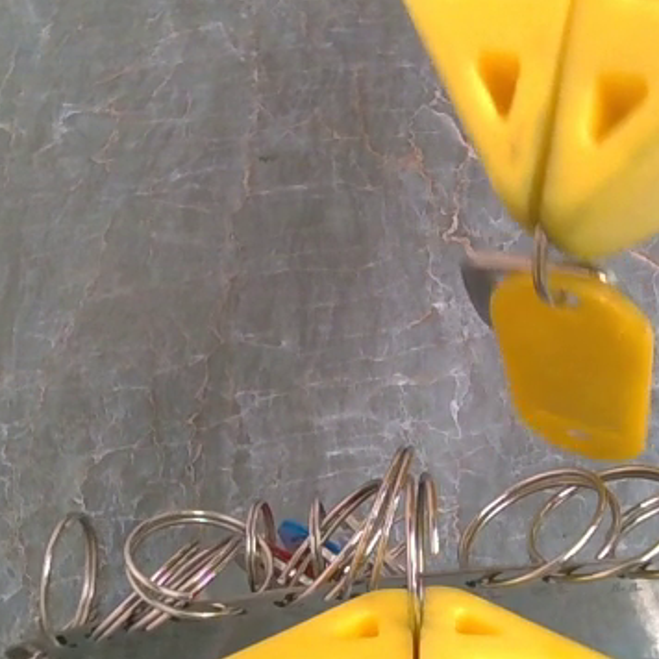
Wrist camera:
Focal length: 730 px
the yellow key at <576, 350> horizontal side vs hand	right
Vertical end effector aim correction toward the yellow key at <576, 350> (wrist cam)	up
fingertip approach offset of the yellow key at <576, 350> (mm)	15
